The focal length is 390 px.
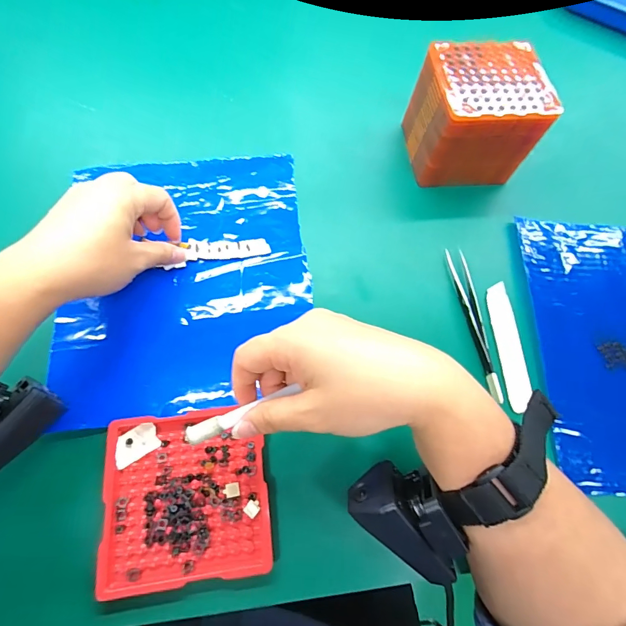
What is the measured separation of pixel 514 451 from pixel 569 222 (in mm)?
268

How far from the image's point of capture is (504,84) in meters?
0.305

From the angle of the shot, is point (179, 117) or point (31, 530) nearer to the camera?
point (31, 530)

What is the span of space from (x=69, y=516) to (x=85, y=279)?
0.146 m

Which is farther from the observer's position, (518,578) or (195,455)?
(195,455)

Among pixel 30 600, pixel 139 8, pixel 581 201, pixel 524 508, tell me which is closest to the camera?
pixel 524 508

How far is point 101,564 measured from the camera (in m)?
0.226

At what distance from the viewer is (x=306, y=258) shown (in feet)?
1.058

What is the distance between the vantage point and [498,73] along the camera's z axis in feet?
1.016

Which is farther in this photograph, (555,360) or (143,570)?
(555,360)

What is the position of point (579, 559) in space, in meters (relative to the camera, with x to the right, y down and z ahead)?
(0.129, 0.119, 0.188)

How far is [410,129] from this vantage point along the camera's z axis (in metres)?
0.365

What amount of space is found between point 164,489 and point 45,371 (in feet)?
0.407

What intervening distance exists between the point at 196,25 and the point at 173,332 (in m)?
0.443

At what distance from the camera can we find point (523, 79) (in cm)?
30.8

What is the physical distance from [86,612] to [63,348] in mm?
169

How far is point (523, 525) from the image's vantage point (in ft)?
0.628

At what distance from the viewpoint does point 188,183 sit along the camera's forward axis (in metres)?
0.344

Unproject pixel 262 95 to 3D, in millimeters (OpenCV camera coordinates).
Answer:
(-68, -294, 524)

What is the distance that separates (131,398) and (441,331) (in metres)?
0.244

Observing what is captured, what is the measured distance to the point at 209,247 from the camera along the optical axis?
32.0cm

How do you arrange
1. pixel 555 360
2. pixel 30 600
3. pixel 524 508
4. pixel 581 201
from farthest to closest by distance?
pixel 581 201 → pixel 555 360 → pixel 30 600 → pixel 524 508

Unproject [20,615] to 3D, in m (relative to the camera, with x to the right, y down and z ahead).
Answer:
(-0.165, 0.171, 0.220)
